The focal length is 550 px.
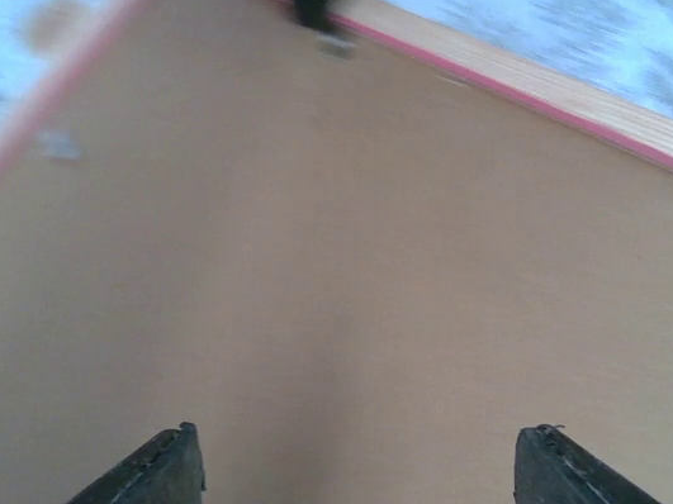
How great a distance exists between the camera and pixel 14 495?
0.216m

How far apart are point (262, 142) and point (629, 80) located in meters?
0.154

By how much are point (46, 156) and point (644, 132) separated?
0.878ft

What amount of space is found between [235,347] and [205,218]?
59 millimetres

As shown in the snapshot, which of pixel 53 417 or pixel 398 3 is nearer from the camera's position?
pixel 53 417

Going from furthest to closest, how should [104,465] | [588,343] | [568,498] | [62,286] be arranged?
[62,286]
[104,465]
[588,343]
[568,498]

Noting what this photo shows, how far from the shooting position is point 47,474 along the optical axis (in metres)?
0.215

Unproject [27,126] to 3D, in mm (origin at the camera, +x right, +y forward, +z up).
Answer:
(-158, 281, 64)

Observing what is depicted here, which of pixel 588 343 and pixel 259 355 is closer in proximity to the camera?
pixel 588 343

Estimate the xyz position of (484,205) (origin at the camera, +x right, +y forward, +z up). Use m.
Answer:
(0.058, 0.213, 0.018)

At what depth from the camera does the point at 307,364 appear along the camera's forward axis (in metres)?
0.207

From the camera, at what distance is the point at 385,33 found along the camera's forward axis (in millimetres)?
251

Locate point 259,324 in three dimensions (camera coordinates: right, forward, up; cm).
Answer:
(-3.0, 21.7, -2.9)

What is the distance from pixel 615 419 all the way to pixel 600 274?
51 mm

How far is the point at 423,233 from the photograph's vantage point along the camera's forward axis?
215 millimetres

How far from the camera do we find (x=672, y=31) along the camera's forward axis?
219mm

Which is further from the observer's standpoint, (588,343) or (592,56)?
(592,56)

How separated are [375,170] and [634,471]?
0.467 ft

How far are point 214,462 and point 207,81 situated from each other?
0.172 meters

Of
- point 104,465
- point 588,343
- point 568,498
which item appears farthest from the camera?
point 104,465

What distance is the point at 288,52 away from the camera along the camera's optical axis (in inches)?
10.22

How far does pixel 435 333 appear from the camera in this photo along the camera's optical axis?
0.201 metres

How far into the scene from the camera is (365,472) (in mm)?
189
